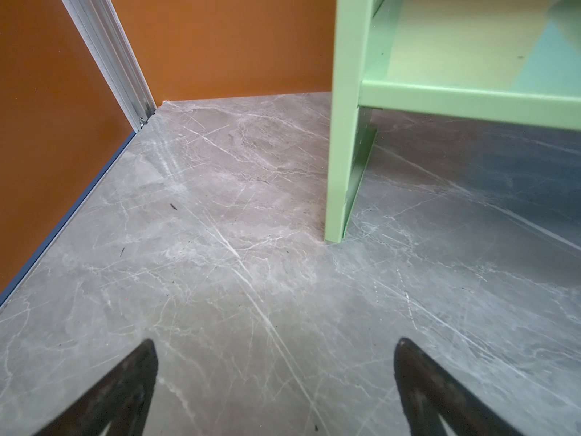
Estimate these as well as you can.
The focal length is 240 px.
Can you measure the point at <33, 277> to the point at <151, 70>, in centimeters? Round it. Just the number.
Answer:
34
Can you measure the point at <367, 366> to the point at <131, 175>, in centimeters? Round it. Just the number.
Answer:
30
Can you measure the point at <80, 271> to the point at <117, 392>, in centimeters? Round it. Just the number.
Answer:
19
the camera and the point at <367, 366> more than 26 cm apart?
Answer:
No
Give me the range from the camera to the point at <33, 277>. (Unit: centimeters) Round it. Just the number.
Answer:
20
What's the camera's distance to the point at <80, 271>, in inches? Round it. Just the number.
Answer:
8
